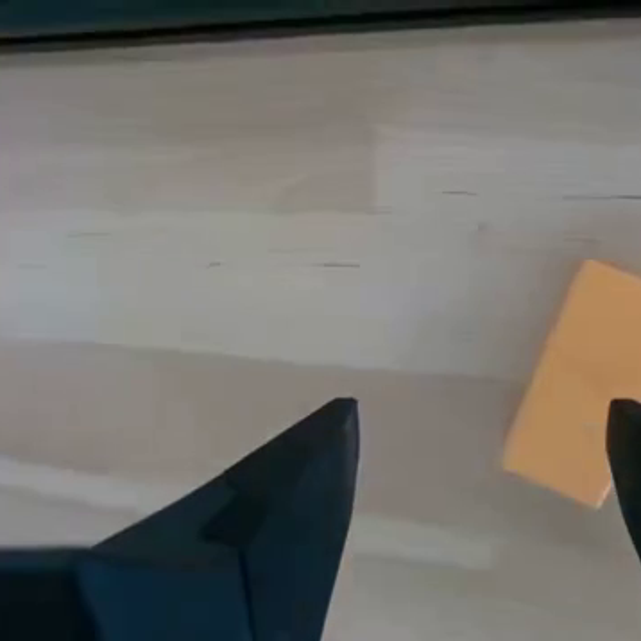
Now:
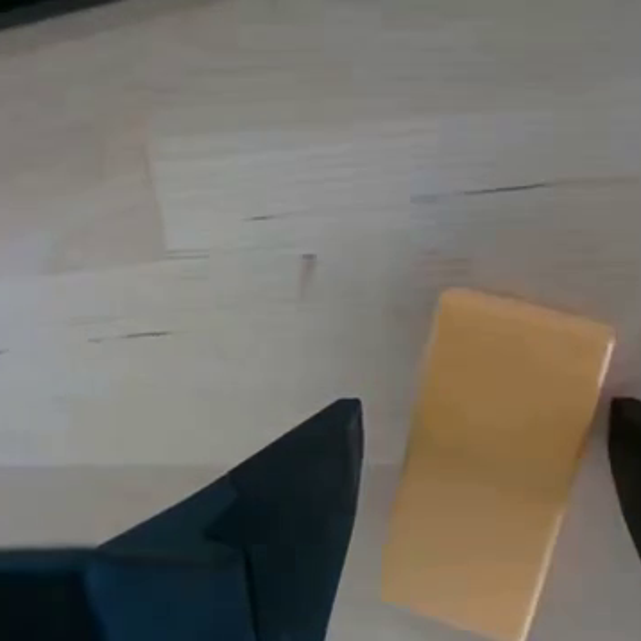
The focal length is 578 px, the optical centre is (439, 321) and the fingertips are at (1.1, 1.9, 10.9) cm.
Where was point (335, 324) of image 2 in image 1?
[493, 274]
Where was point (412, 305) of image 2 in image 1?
[553, 268]
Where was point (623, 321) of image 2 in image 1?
out of view
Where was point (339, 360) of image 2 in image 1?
[492, 299]
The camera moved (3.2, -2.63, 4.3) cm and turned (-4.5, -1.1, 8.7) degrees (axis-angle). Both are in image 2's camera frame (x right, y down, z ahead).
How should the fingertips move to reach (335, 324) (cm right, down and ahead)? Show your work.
Match in image 1: (493, 274)
Lens distortion: small
Without the rotation = (493, 274) rotated by (4.5, 1.1, -8.7) degrees = (493, 219)
Disparity in x = 493 − 335 = 158 px
Pixels from centre = 493 − 439 = 54 px
Depth = (focal length × move right − pixels from centre × move ahead) ÷ disparity = (578 × 3.2 − 54 × 4.3) ÷ 158 = (1849.6 − 232.2) ÷ 158 = 1617.4 ÷ 158 = 10.2 cm
Right of the camera = (x − centre x) × depth ÷ focal length = (335 − 439) × 10.2 ÷ 578 = -1.8 cm
Down from the camera = (y − centre y) × depth ÷ focal length = (324 − 321) × 10.2 ÷ 578 = 0.1 cm
From the fingertips = (right, down, depth) − fingertips = (-1.8, 0.1, 10.2) − (1.1, 1.9, 10.9) = (-2.9, -1.8, -0.7) cm
Would the fingertips close on that exact spot? no
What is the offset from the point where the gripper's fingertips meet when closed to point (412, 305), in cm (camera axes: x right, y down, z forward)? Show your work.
Match in image 1: (553, 268)
Lens distortion: small
Without the rotation = (553, 268) rotated by (4.5, 1.1, -8.7) degrees = (553, 204)
Disparity in x = 553 − 412 = 141 px
Pixels from centre = 553 − 439 = 114 px
Depth = (focal length × move right − pixels from centre × move ahead) ÷ disparity = (578 × 3.2 − 114 × 4.3) ÷ 141 = (1849.6 − 490.2) ÷ 141 = 1359.4 ÷ 141 = 9.6 cm
Right of the camera = (x − centre x) × depth ÷ focal length = (412 − 439) × 9.6 ÷ 578 = -0.4 cm
Down from the camera = (y − centre y) × depth ÷ focal length = (305 − 321) × 9.6 ÷ 578 = -0.3 cm
From the fingertips = (right, down, depth) − fingertips = (-0.4, -0.3, 9.6) − (1.1, 1.9, 10.9) = (-1.5, -2.2, -1.3) cm
Would the fingertips close on that exact spot? no
